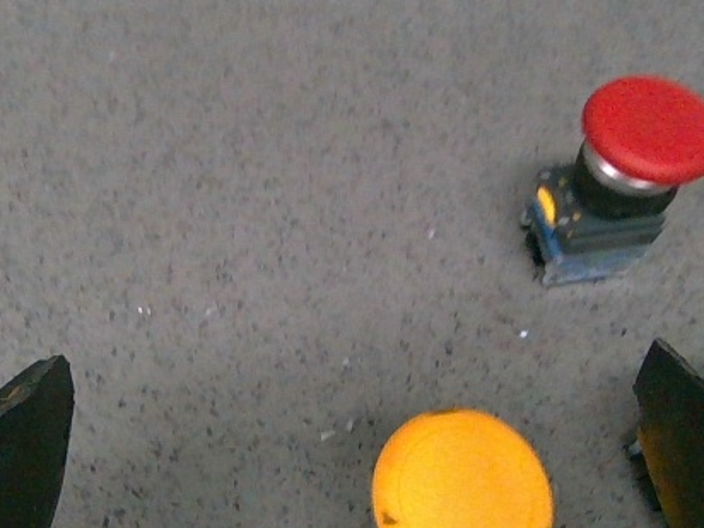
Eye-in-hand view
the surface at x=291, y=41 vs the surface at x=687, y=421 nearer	The surface at x=687, y=421
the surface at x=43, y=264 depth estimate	25.1cm
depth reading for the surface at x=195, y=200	26.9cm
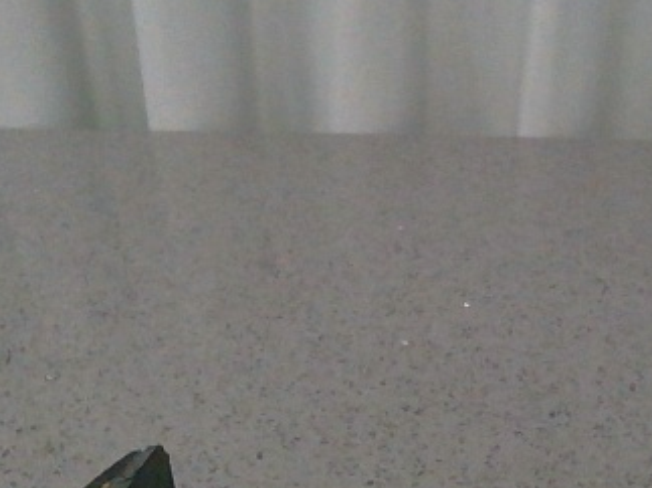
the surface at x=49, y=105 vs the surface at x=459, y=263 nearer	The surface at x=459, y=263
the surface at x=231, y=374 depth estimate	38.4cm
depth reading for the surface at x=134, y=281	47.3cm
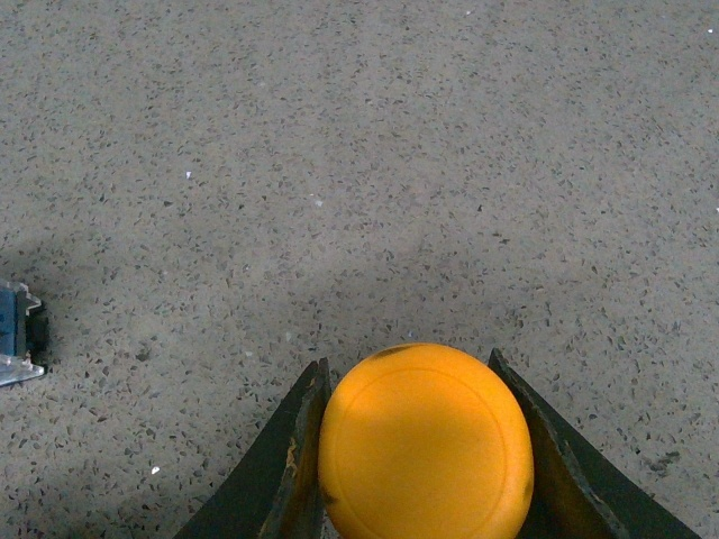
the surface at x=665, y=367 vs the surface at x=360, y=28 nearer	The surface at x=665, y=367
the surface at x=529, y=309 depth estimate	17.6cm
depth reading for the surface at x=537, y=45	24.1cm
